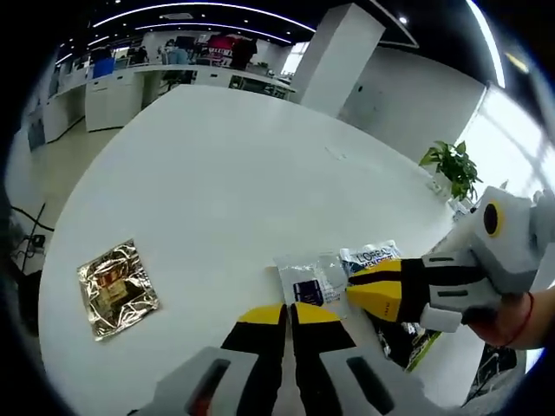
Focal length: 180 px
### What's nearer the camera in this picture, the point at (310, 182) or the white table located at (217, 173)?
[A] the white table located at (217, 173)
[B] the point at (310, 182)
[A]

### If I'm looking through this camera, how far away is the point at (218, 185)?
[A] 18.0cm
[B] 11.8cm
[A]

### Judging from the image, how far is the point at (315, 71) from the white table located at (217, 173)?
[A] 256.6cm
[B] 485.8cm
[A]

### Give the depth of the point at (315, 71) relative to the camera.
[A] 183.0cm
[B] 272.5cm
[A]

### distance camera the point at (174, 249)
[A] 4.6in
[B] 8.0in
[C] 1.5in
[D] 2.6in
[A]

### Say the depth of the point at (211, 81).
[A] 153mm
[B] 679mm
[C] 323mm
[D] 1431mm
[D]

